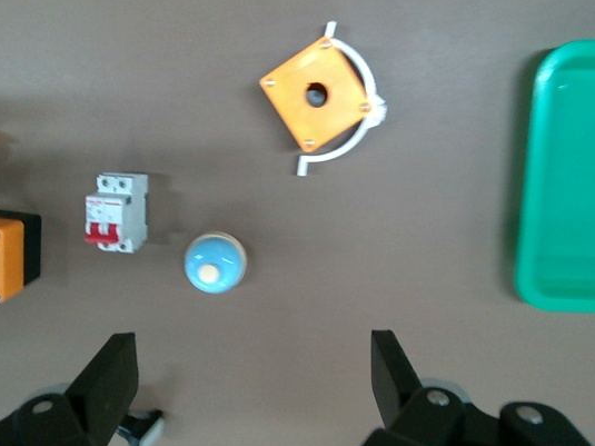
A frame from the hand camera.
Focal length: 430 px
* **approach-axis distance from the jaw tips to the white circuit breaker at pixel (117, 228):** 24.6 cm
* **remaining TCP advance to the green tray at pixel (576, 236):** 27.3 cm
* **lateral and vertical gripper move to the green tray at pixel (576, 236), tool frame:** 31.9 cm to the right / 2.5 cm down
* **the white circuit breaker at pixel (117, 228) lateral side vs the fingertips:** left
